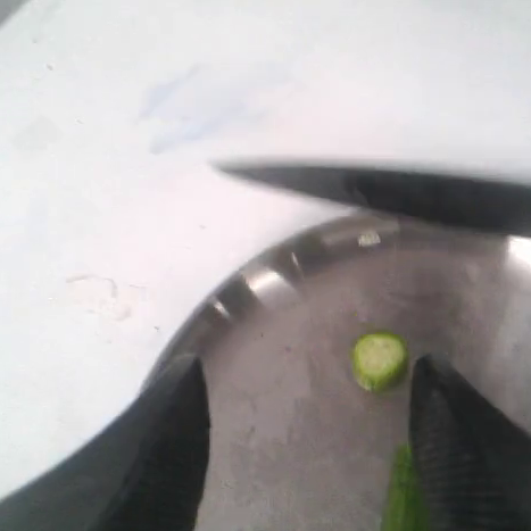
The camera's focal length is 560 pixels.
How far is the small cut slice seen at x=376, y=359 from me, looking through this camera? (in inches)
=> 9.6 in
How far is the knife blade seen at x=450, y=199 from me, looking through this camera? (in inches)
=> 11.1 in
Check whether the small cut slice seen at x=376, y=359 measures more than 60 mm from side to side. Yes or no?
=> No
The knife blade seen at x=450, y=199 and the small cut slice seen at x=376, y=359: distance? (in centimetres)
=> 9.3 cm
